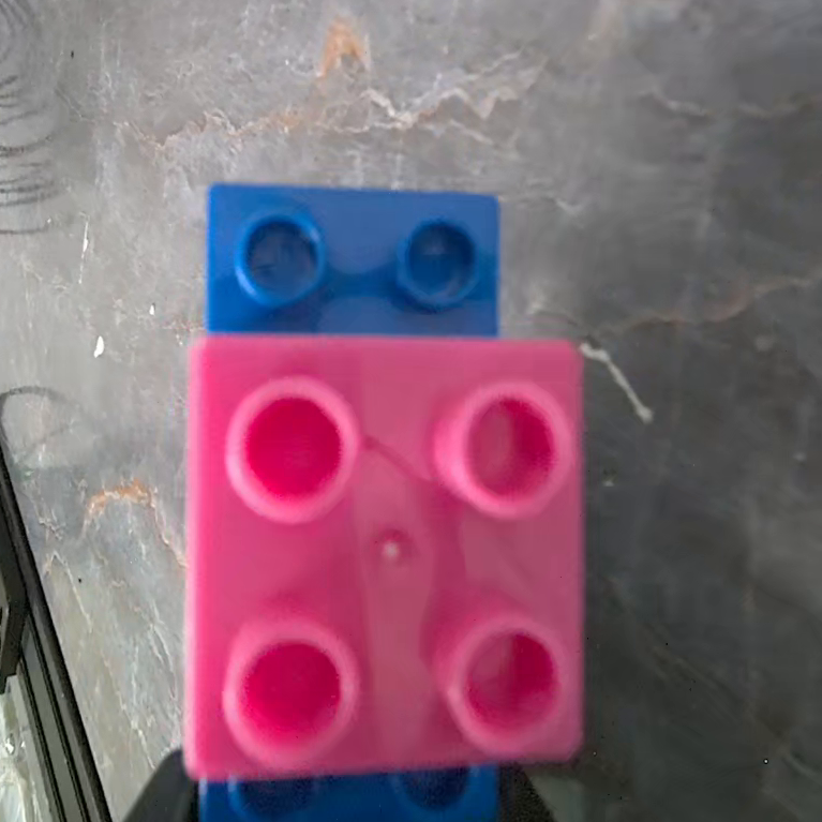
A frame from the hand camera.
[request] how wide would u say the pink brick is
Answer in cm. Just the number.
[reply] 4
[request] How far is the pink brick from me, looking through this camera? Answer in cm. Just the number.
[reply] 7
